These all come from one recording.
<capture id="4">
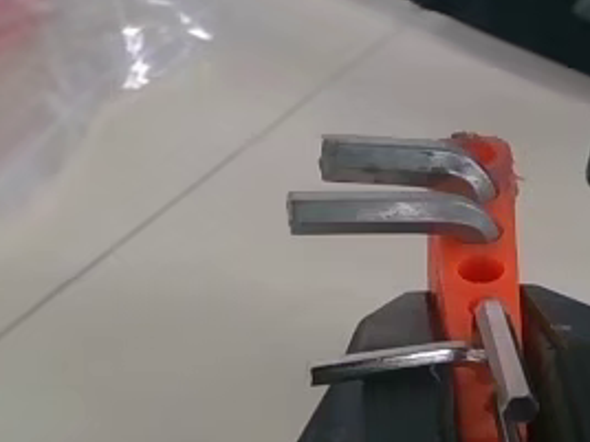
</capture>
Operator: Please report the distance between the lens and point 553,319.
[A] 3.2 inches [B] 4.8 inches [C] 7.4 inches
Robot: [A] 3.2 inches
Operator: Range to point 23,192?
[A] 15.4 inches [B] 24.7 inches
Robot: [A] 15.4 inches
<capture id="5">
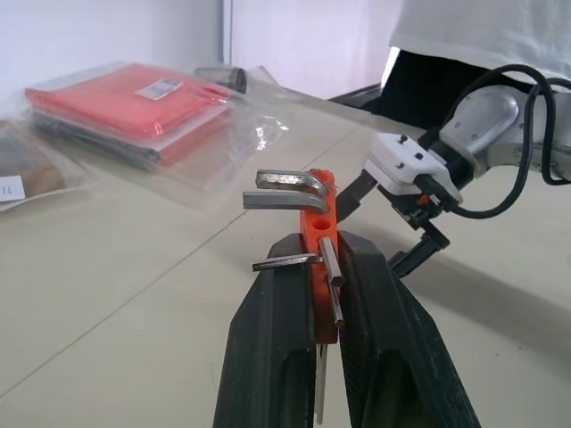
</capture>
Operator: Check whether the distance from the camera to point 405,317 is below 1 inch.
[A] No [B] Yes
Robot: [A] No
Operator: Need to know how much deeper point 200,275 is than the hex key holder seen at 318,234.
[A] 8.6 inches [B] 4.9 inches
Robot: [A] 8.6 inches
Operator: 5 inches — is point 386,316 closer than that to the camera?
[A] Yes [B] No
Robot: [A] Yes
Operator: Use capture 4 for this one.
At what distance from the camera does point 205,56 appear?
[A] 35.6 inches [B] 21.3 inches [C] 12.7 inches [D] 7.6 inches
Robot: [B] 21.3 inches
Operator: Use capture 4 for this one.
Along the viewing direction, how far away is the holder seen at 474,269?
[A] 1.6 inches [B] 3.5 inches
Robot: [B] 3.5 inches
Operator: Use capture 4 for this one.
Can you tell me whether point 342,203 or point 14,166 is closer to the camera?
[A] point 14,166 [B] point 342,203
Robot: [B] point 342,203
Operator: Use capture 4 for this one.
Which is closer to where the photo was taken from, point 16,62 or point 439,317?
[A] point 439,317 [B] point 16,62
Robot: [A] point 439,317
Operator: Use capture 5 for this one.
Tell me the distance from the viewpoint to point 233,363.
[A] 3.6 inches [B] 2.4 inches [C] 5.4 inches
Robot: [B] 2.4 inches
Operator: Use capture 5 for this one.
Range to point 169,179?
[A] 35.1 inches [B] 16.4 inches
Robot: [B] 16.4 inches
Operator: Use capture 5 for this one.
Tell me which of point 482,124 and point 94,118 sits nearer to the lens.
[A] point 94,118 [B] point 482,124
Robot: [B] point 482,124
